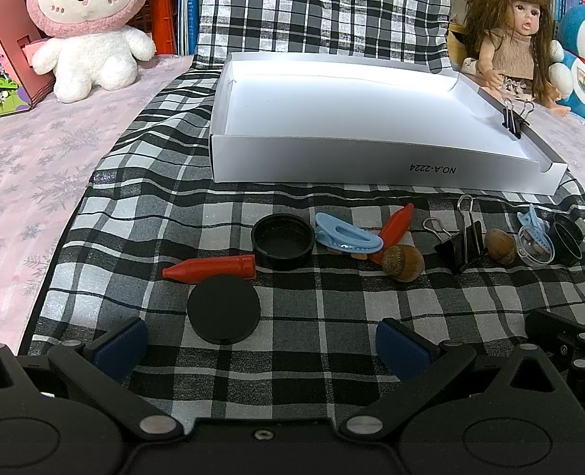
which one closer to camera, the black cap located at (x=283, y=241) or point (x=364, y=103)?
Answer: It's the black cap located at (x=283, y=241).
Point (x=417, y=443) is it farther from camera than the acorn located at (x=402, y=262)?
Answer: No
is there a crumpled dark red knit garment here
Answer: No
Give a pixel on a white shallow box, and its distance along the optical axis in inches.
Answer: (x=360, y=96), 14 inches
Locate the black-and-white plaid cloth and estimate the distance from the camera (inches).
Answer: (x=312, y=318), 6 inches
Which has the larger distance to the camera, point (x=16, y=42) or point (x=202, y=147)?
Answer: Point (x=16, y=42), by depth.
